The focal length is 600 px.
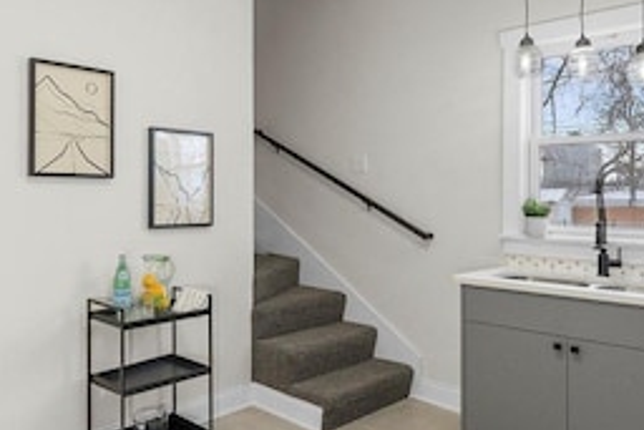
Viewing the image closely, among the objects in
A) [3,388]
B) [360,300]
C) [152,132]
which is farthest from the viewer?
[360,300]

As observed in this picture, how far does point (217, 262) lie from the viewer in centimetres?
348

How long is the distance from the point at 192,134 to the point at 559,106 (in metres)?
2.03

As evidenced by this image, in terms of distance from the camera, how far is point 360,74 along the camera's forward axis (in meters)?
4.25

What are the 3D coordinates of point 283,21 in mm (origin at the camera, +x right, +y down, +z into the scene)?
(-366, -1527, 4741)

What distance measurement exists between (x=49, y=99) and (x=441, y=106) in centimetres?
234

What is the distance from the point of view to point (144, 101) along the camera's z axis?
3.03 metres

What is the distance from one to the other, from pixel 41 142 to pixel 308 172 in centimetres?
232

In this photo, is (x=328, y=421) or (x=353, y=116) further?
(x=353, y=116)

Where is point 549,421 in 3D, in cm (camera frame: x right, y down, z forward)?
(94, 90, 288)

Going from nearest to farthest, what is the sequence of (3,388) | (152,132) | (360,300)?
1. (3,388)
2. (152,132)
3. (360,300)

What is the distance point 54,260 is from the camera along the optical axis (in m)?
2.65

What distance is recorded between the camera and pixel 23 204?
253cm

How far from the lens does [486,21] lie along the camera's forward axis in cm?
371

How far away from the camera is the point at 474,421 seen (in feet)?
10.1

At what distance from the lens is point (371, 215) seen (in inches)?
166

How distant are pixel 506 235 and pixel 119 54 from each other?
2.34 m

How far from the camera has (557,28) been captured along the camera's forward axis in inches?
138

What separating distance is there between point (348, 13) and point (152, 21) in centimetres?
169

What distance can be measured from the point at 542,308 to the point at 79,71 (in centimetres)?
237

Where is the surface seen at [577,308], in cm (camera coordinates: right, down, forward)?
(103, 39, 283)

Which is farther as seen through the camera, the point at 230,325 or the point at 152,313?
the point at 230,325
